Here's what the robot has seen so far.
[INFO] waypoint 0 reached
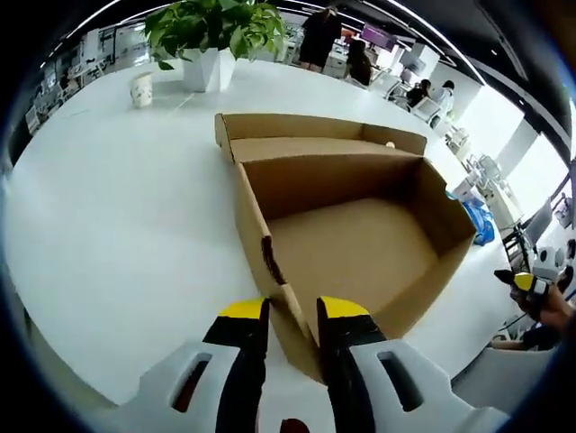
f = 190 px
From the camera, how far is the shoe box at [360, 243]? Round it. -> The photo places the shoe box at [360, 243] at a depth of 23 cm.
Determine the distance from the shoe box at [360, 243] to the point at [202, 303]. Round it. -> As the crow flies, the shoe box at [360, 243] to the point at [202, 303] is 19 cm.
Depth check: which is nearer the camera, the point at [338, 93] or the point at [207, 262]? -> The nearer to the camera, of the point at [338, 93] and the point at [207, 262], is the point at [207, 262].
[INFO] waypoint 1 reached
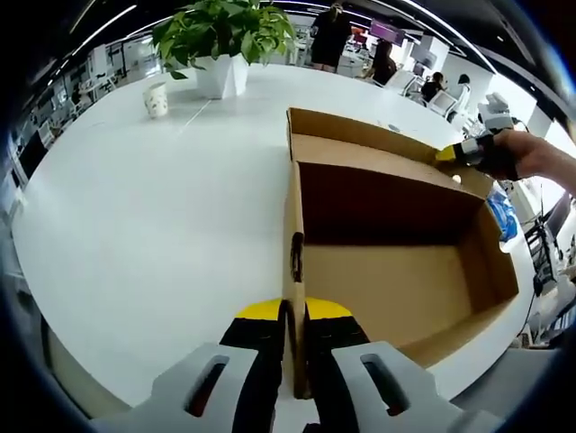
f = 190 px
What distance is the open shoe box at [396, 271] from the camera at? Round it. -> The camera sees the open shoe box at [396, 271] at a depth of 18 cm.
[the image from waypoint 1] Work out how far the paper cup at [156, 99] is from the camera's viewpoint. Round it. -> The camera is separated from the paper cup at [156, 99] by 29 cm.
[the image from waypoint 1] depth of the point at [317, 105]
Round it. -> Relative to the camera, the point at [317, 105] sits at a depth of 43 cm.
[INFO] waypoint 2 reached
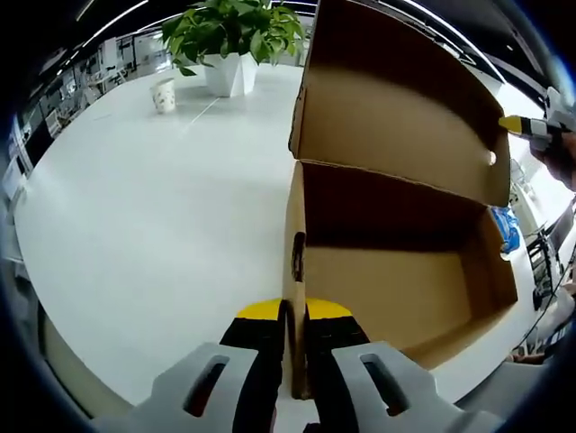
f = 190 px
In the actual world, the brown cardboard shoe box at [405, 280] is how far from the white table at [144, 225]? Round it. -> The segment joining the brown cardboard shoe box at [405, 280] and the white table at [144, 225] has a length of 31 cm.
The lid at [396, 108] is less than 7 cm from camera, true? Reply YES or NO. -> NO
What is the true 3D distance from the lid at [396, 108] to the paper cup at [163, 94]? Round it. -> Straight-line distance, the lid at [396, 108] to the paper cup at [163, 94]: 47 cm.
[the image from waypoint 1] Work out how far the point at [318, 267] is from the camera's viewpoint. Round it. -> The point at [318, 267] has a depth from the camera of 17 cm.
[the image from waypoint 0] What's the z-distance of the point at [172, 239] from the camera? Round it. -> The distance between the lens and the point at [172, 239] is 17 cm.
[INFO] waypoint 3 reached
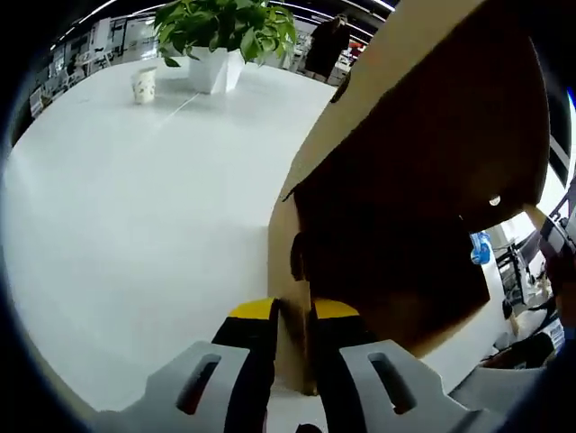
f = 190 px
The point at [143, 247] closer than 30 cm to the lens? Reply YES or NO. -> YES
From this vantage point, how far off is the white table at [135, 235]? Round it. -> The white table at [135, 235] lies at roughly 15 cm from the camera.
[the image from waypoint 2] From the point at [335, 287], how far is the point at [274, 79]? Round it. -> Between the point at [335, 287] and the point at [274, 79], the distance is 67 cm.
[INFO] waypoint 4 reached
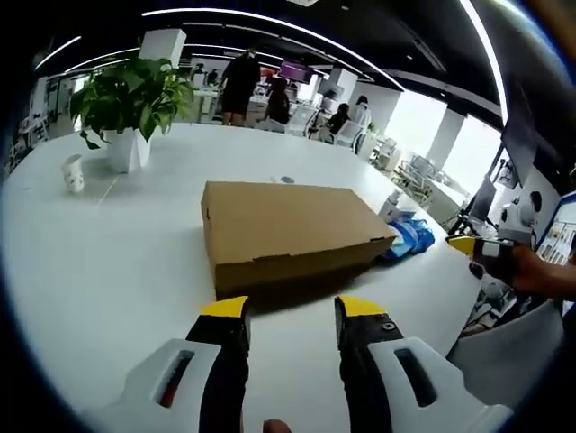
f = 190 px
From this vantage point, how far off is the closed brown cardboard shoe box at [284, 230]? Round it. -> By my estimate, the closed brown cardboard shoe box at [284, 230] is 24 cm from the camera.
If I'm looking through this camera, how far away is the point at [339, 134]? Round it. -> By my estimate, the point at [339, 134] is 293 cm from the camera.
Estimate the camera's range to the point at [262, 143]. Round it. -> The point at [262, 143] has a depth from the camera of 80 cm.
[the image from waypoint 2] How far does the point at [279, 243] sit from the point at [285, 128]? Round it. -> Going straight from the point at [285, 128] to the point at [279, 243] covers 24 cm.
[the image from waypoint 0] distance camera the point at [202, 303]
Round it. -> The distance between the lens and the point at [202, 303] is 15 cm.
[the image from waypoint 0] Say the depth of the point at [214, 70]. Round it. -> The point at [214, 70] is at a depth of 33 cm.
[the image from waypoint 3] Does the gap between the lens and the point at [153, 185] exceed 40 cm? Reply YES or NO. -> NO
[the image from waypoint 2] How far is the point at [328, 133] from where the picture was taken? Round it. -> The range from the camera to the point at [328, 133] is 15 cm.
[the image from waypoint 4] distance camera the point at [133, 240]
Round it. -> The distance between the lens and the point at [133, 240] is 23 cm.
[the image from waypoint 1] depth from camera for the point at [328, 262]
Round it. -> The estimated depth of the point at [328, 262] from the camera is 18 cm.
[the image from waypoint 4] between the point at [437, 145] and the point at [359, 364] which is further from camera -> Of the point at [437, 145] and the point at [359, 364], the more remote from the camera is the point at [437, 145].
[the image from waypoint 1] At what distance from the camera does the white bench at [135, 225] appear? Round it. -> The white bench at [135, 225] sits 18 cm from the camera.
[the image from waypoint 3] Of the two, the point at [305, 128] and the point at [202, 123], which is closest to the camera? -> In the depth comparison of the point at [305, 128] and the point at [202, 123], the closer one is the point at [202, 123].
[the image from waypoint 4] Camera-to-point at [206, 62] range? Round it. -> The point at [206, 62] is at a depth of 400 cm.
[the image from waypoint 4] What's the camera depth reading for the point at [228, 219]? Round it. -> The distance from the camera to the point at [228, 219] is 22 cm.
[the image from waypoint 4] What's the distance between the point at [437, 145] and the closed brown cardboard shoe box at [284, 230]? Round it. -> Measured point to point, the point at [437, 145] and the closed brown cardboard shoe box at [284, 230] are 541 cm apart.
